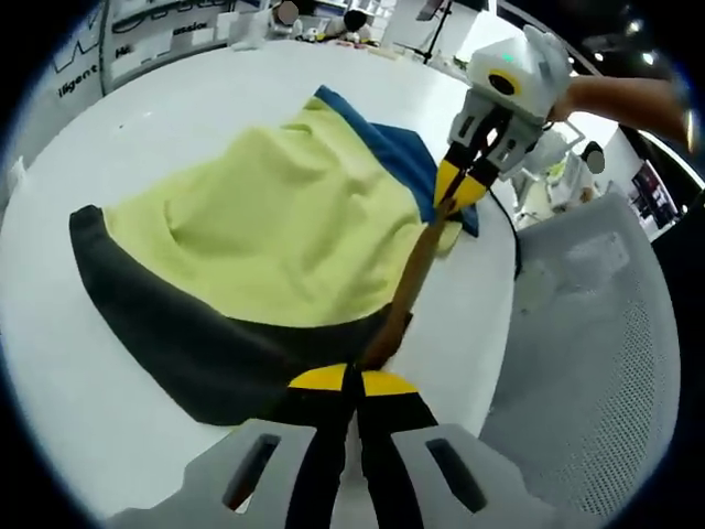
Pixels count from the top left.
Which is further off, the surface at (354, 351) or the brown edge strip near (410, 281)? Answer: brown edge strip near (410, 281)
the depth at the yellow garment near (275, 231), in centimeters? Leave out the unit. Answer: 14
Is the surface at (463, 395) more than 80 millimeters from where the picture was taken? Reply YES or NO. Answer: YES
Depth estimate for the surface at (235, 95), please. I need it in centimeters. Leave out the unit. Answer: 26
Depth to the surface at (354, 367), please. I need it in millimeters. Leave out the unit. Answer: 111
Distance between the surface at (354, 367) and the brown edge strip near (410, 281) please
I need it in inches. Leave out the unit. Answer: 3
